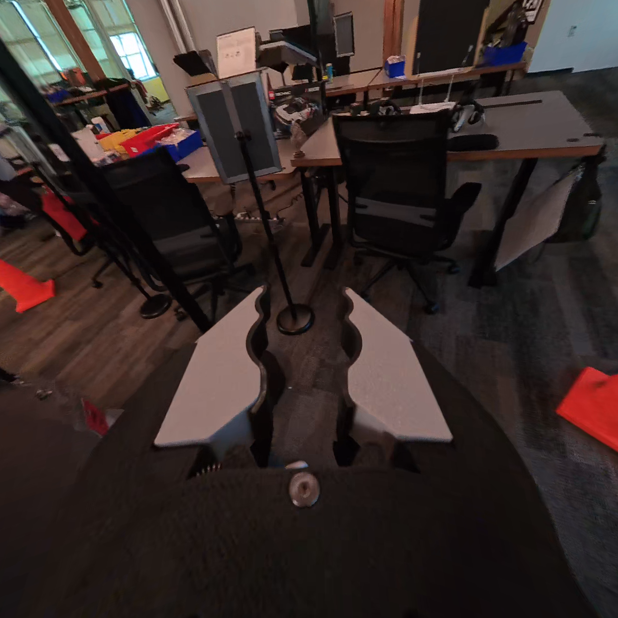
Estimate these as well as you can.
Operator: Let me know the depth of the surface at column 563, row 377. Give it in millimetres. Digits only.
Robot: 1171
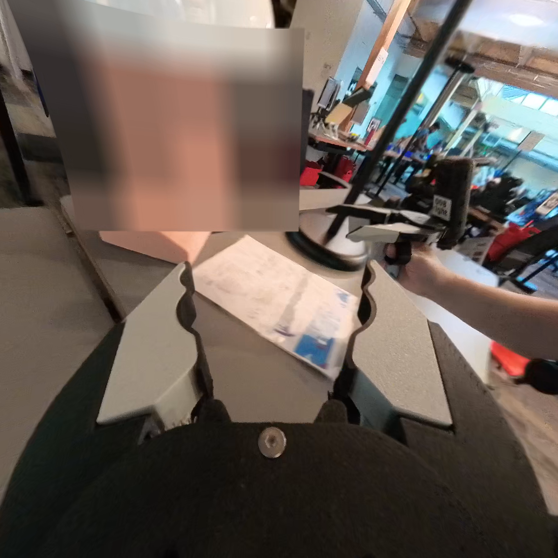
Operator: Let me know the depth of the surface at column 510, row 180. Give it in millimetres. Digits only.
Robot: 1704
